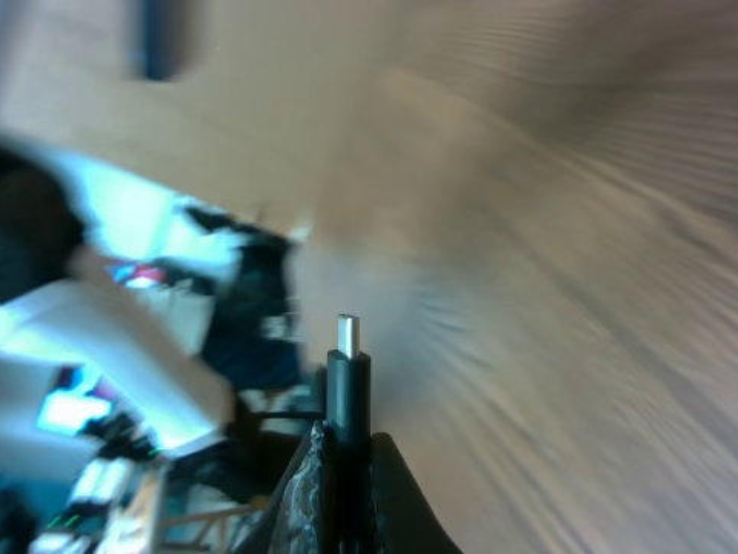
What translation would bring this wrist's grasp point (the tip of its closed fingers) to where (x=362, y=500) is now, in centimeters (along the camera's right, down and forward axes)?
(0.0, 0.2, -1.3)

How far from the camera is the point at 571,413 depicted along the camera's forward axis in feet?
1.007

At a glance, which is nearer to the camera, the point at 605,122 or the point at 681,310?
the point at 681,310

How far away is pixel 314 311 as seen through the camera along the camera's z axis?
82.9 cm

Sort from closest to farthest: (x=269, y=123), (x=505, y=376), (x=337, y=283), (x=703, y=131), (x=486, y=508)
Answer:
(x=703, y=131), (x=486, y=508), (x=505, y=376), (x=337, y=283), (x=269, y=123)

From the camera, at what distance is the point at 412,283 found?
54.7 centimetres

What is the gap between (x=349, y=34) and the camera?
86.4 cm

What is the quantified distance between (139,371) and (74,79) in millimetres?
667

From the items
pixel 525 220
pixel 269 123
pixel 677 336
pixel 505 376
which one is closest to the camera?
pixel 677 336

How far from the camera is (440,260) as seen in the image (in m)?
0.508

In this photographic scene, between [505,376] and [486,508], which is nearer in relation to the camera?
[486,508]

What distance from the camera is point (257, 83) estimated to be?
87.0 cm

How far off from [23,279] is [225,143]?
2.094 feet

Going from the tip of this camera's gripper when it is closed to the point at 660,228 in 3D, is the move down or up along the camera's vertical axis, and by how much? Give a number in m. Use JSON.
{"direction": "up", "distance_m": 0.063}

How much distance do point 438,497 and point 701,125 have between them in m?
0.314

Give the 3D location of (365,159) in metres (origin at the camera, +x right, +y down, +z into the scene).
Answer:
(-0.007, -0.197, 0.836)

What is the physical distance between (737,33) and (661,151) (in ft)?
0.242

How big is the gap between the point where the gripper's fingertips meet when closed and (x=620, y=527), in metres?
0.229

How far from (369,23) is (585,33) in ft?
1.762

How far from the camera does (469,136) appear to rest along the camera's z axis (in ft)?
1.767

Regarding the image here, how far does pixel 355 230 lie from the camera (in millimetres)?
764

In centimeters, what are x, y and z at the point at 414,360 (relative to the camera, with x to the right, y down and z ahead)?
(4.4, 8.2, 49.3)

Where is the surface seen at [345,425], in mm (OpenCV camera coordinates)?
(-4, 27, 93)

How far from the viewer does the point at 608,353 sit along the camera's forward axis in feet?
0.976

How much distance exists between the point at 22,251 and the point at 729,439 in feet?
1.301

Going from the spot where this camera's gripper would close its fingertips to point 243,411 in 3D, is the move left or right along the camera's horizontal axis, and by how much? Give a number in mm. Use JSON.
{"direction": "left", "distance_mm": 114}

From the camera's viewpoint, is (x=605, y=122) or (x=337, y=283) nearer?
(x=605, y=122)
